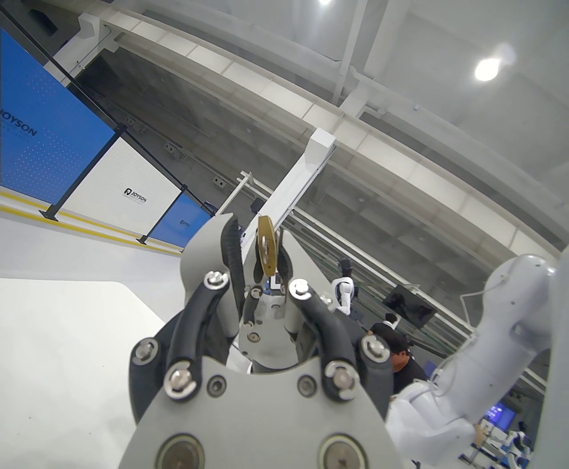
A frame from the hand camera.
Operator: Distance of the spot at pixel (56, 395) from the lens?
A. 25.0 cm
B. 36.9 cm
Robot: A
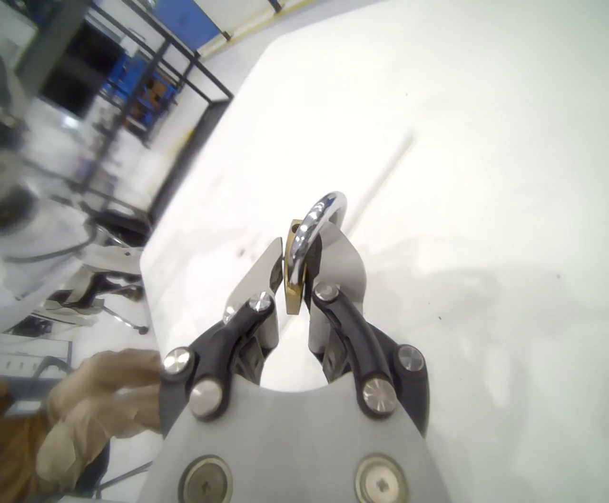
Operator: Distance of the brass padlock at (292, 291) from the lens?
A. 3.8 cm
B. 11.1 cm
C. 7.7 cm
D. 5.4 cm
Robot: B
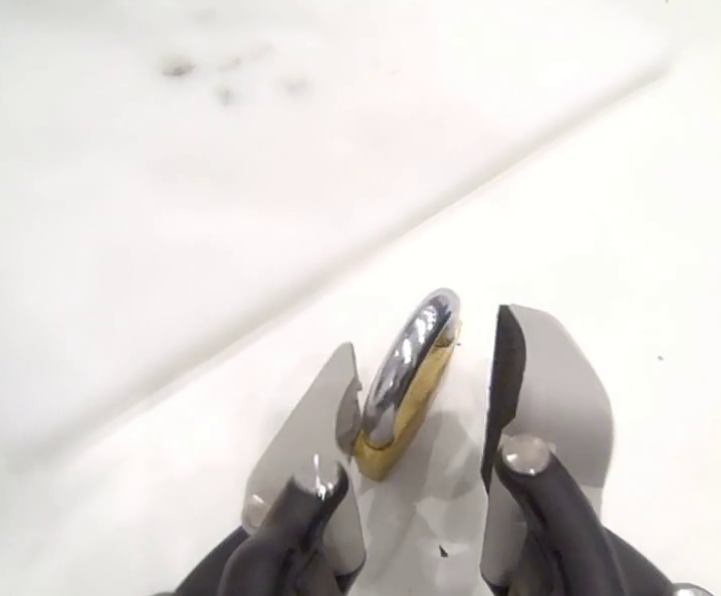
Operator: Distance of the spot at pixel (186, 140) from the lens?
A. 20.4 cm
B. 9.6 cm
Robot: A
